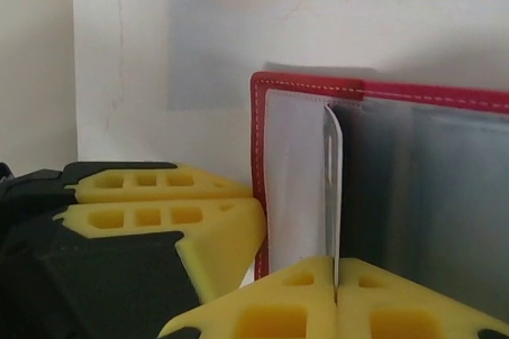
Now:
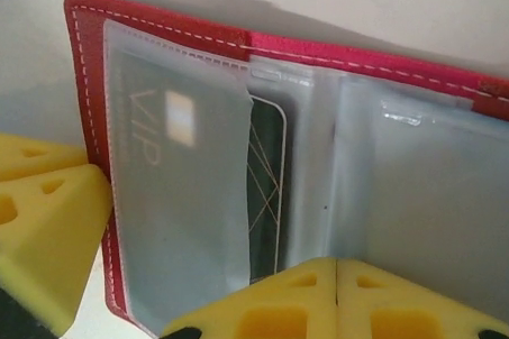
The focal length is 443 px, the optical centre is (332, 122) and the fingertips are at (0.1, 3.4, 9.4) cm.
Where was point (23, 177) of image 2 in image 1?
[210, 199]
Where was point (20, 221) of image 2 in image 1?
[203, 224]
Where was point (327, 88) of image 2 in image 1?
[409, 119]
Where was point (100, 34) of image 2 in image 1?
[265, 100]
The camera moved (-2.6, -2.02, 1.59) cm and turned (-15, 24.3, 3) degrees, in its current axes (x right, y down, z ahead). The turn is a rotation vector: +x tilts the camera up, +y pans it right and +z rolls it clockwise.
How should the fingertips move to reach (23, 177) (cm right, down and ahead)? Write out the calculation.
In image 1: (210, 199)
Lens distortion: small
Without the rotation = (210, 199) rotated by (15, -24.3, -3) degrees = (-30, 98)
Disparity in y = 98 - 177 = -79 px
Pixels from centre = 98 - 122 = -24 px
Depth = (focal length * move down - pixels from centre * move ahead) / disparity = (443 * (-2.02) - (-24) * 1.59) / (-79) = (-894.86 - (-38.16)) / (-79) = -856.7 / (-79) = 10.8 cm
Right of the camera ≈ -7.7 cm
Down from the camera ≈ 1.4 cm
From the fingertips = (right, down, depth) - fingertips = (-7.7, 1.4, 10.8) - (0.1, 3.4, 9.4) = (-7.8, -2.0, 1.4) cm
Would closing now pinch that exact spot? no
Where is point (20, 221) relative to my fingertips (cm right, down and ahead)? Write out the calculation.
In image 1: (203, 224)
Lens distortion: small
Without the rotation = (203, 224) rotated by (15, -24.3, -3) degrees = (-34, 129)
Disparity in y = 129 - 221 = -92 px
Pixels from centre = 129 - 122 = 7 px
Depth = (focal length * move down - pixels from centre * move ahead) / disparity = (443 * (-2.02) - 7 * 1.59) / (-92) = (-894.86 - 11.13) / (-92) = -905.99 / (-92) = 9.8 cm
Right of the camera = (x - centre x) * depth / focal length = (20 - 332) * 9.8 / 443 = -6.9 cm
Down from the camera = (y - centre y) * depth / focal length = (221 - 122) * 9.8 / 443 = 2.2 cm
From the fingertips = (right, down, depth) - fingertips = (-6.9, 2.2, 9.8) - (0.1, 3.4, 9.4) = (-7.0, -1.2, 0.4) cm
Would closing now pinch that exact spot? no
